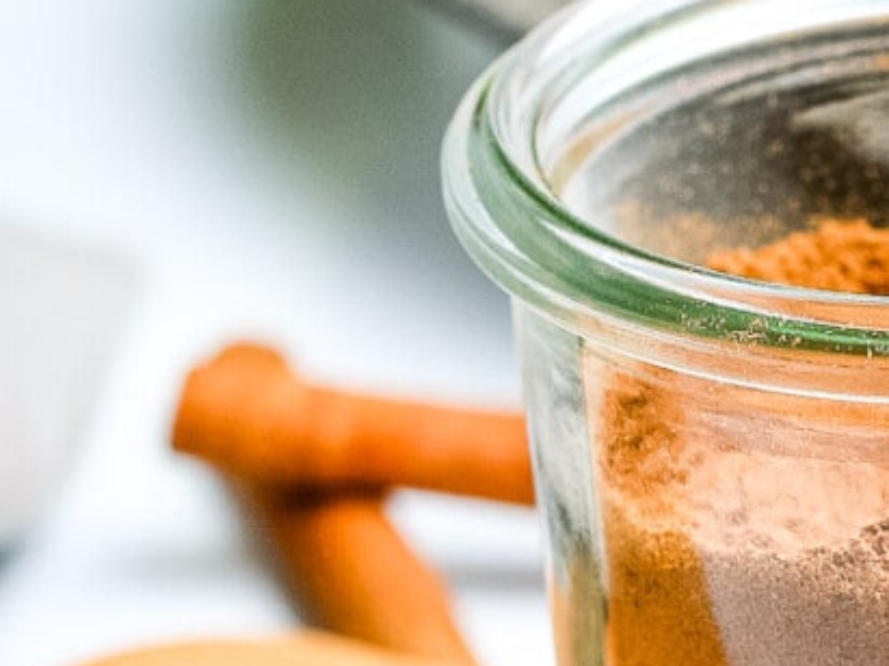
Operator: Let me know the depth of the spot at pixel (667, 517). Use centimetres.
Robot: 26.2 cm.
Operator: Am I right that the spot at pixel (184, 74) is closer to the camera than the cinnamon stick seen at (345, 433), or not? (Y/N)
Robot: N.
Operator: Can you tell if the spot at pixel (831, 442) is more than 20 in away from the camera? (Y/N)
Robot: N.
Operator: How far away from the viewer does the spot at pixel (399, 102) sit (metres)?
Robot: 0.501 m.
